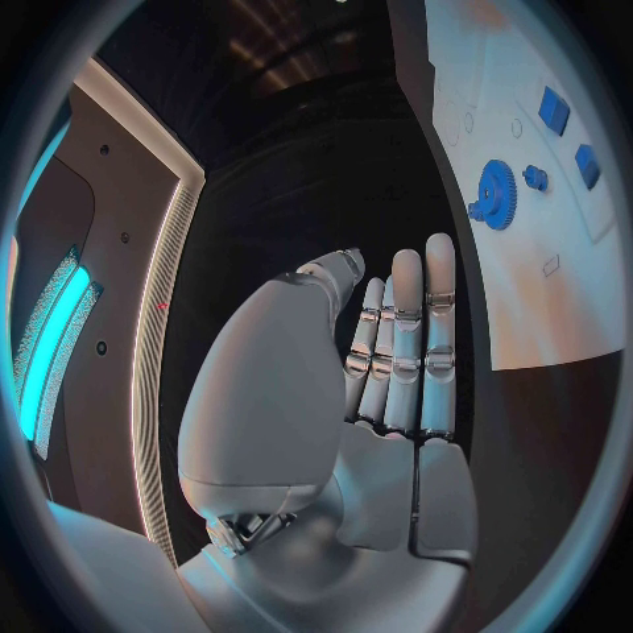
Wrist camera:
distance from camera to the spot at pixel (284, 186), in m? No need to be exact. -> ~0.87 metres
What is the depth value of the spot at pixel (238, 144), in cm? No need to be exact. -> ~119 centimetres
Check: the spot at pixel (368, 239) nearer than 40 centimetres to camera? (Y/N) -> N
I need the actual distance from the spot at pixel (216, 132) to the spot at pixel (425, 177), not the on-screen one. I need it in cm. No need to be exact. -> ~163 centimetres
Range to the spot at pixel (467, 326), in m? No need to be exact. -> ~0.44 metres
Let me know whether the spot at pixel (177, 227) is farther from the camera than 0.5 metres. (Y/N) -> Y
